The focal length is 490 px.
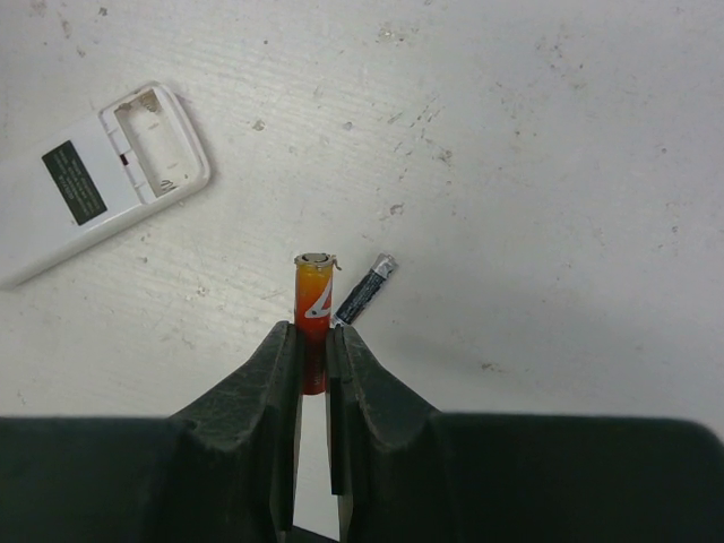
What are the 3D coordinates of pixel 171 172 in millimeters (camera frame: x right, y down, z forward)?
(-93, -48, 233)

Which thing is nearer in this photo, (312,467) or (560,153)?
(560,153)

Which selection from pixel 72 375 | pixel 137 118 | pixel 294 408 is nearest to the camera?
pixel 294 408

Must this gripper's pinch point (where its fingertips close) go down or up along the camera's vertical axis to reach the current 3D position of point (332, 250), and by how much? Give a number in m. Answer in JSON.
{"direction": "up", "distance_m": 0.028}

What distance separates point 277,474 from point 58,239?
199 mm

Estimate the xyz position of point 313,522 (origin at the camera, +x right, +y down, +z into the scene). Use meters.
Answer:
(-0.026, 0.135, 0.261)

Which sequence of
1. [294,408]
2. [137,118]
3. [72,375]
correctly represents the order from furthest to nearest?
[72,375] → [137,118] → [294,408]

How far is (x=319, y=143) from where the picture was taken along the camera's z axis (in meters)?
0.236

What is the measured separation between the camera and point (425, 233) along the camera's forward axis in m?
0.241

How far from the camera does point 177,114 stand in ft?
0.735

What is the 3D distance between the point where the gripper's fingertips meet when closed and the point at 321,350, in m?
0.008

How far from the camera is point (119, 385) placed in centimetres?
25.2

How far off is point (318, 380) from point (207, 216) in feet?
0.423

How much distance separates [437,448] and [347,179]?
0.211 meters

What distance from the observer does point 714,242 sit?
24.2cm

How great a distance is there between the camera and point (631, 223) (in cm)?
24.1

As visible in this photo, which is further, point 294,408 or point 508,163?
point 508,163

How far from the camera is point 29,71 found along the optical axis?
23.1cm

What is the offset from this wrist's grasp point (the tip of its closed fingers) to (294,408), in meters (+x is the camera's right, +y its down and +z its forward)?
(-0.002, 0.016, -0.027)

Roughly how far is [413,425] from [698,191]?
0.230 meters

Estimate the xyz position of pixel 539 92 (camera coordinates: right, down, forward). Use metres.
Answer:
(0.081, -0.083, 0.233)

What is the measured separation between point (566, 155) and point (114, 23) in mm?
225

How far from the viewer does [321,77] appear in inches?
9.13

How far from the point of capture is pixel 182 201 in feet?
0.786

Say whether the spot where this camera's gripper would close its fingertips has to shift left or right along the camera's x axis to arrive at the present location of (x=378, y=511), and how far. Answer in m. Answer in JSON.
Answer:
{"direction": "right", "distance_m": 0.017}

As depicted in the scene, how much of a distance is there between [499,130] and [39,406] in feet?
0.915
